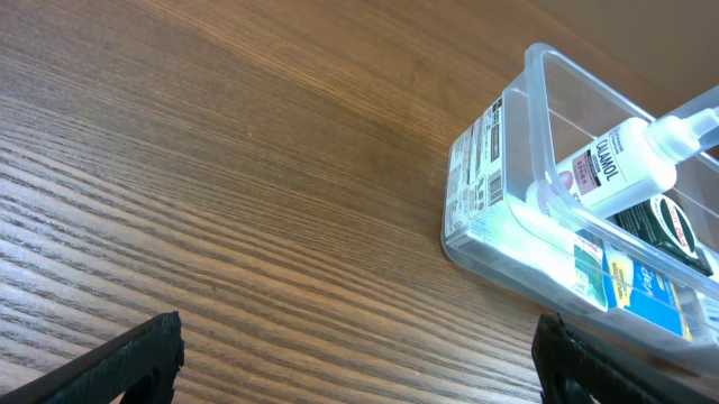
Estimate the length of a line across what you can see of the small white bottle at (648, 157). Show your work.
True size ≈ 5.1 cm
Edge pixels: (625, 121), (668, 189)
Size in the image = √((668 − 625)² + (189 − 121)²) = 80 px
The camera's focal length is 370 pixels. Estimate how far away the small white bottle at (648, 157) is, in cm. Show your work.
Depth = focal length × true size / size in the image = 370 × 5.1 / 80 = 23.6 cm
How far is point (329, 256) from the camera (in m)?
0.210
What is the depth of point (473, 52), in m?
0.397
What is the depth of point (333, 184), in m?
0.234
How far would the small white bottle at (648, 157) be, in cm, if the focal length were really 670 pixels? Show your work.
Depth = focal length × true size / size in the image = 670 × 5.1 / 80 = 42.7 cm
